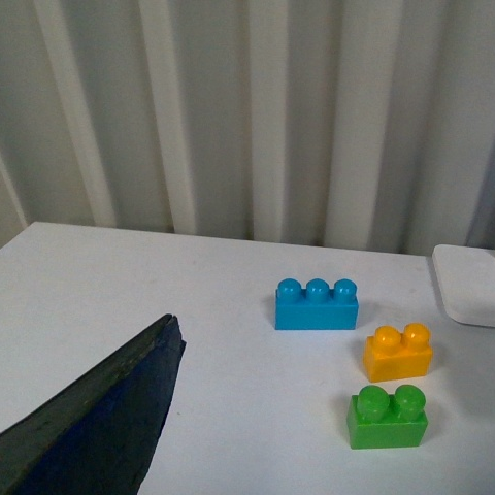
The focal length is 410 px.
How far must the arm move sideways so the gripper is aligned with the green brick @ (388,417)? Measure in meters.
Right: 0.059 meters.
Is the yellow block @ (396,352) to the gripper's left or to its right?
Right.
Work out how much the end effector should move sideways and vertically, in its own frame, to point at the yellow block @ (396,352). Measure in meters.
Right: 0.079 meters / down: 0.230 meters.
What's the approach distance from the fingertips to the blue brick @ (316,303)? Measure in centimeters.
Approx. 30.6 centimeters.
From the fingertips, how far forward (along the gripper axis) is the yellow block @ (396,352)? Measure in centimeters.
Approx. 23.4 centimeters.
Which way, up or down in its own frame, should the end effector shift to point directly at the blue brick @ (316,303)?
Down.
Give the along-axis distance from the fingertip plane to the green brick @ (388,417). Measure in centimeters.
Approx. 16.0 centimeters.
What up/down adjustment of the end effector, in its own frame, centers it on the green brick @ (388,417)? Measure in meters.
Down: 0.236 meters.
